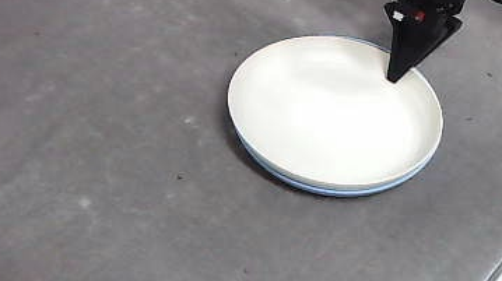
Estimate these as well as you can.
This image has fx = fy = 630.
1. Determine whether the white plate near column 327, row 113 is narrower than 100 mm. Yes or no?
no
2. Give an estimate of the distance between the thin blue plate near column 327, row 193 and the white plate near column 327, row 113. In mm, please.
about 92 mm
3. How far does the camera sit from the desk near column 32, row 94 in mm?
about 604 mm
